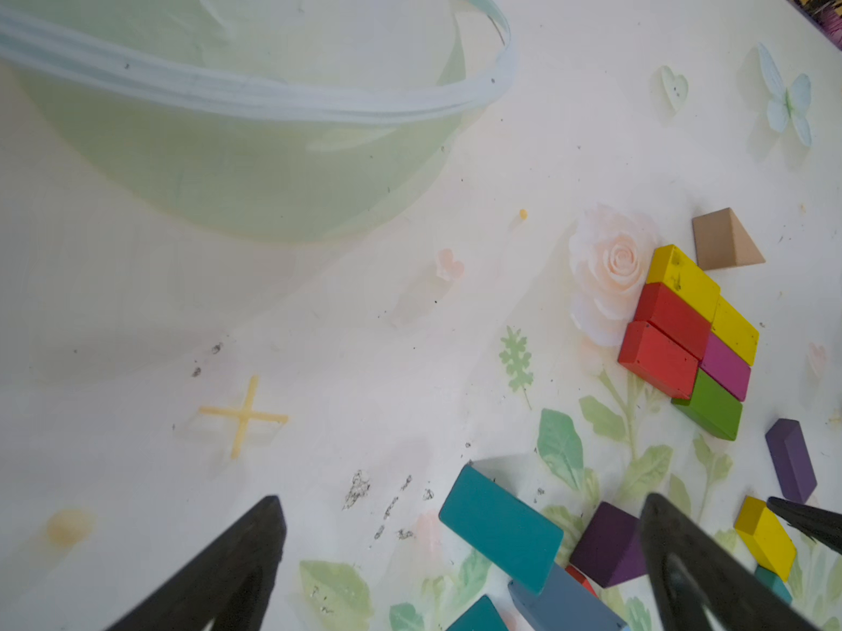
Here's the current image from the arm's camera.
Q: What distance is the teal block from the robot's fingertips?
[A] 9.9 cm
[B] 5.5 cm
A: A
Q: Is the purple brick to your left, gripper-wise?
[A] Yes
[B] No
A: B
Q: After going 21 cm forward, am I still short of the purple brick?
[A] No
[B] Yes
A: A
